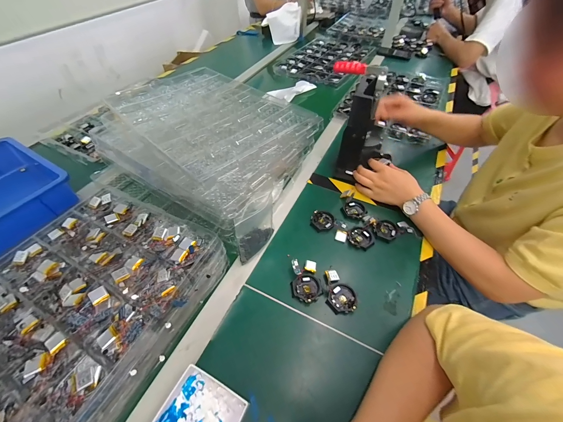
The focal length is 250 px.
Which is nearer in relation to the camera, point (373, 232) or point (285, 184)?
point (373, 232)

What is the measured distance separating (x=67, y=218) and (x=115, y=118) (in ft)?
0.805

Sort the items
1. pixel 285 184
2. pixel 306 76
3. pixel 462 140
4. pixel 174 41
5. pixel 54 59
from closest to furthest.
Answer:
1. pixel 285 184
2. pixel 462 140
3. pixel 306 76
4. pixel 54 59
5. pixel 174 41

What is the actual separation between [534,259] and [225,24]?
248.4 cm

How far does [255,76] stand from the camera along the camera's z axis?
1036 mm

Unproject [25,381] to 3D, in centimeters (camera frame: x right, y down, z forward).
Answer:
(-31.2, 20.7, 30.0)

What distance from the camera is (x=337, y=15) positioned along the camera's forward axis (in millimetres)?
1556

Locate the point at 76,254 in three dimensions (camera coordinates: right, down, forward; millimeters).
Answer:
(-343, 72, 414)

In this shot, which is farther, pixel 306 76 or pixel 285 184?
pixel 306 76

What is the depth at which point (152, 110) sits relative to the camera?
59.5 centimetres

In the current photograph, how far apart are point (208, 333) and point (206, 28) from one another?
2396mm

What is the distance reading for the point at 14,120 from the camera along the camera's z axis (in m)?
1.396

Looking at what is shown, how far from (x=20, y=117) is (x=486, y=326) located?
2161 mm

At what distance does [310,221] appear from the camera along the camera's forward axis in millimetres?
539

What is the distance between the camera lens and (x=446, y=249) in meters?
0.464

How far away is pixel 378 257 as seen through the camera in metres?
0.487

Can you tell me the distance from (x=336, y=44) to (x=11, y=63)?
1708 mm

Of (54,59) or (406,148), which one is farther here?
(54,59)

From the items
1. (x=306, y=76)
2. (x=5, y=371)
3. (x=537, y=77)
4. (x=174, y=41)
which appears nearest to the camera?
(x=5, y=371)

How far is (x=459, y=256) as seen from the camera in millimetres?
444

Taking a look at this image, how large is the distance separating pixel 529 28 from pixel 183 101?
26.20 inches

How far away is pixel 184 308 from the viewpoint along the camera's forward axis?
0.400 meters

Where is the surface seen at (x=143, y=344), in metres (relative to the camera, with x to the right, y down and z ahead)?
(-0.190, 0.182, 0.338)
